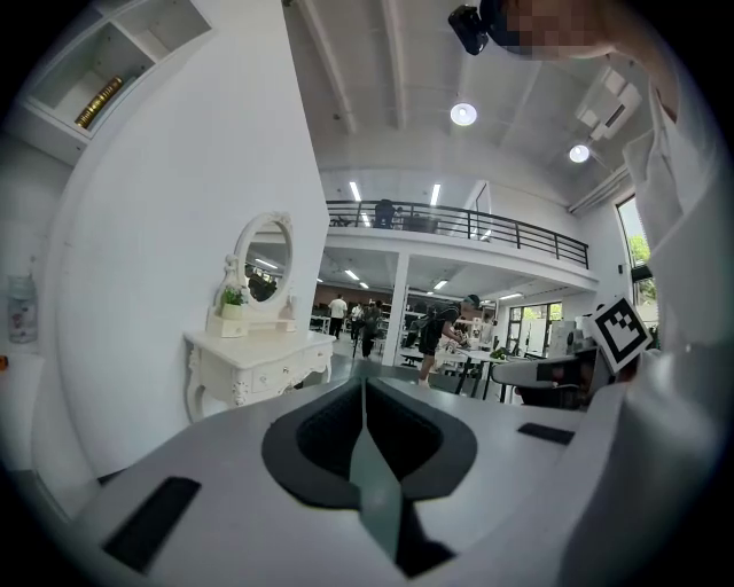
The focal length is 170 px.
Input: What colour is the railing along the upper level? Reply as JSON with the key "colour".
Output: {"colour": "black"}
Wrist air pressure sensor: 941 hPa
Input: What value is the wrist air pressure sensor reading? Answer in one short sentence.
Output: The wrist air pressure sensor reads 941 hPa.
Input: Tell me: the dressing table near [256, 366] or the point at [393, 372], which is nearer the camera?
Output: dressing table near [256, 366]
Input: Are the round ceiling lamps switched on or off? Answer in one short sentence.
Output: The round ceiling lamps are switched on.
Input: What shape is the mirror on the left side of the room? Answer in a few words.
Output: Oval
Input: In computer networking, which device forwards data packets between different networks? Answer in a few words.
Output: A router
